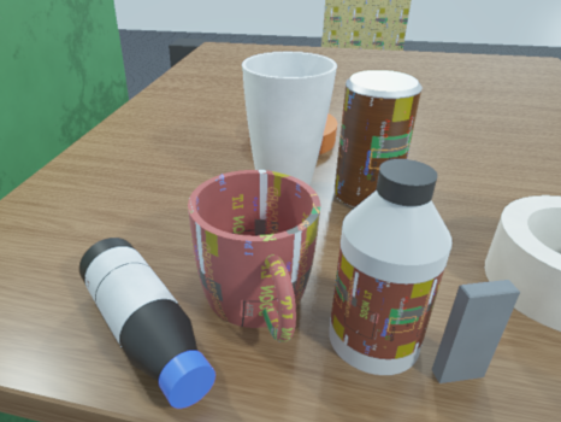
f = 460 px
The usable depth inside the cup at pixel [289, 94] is 5 in.
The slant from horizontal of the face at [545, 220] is 90°.
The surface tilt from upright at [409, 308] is 0°.
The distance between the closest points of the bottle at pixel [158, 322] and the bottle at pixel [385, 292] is 3 in.
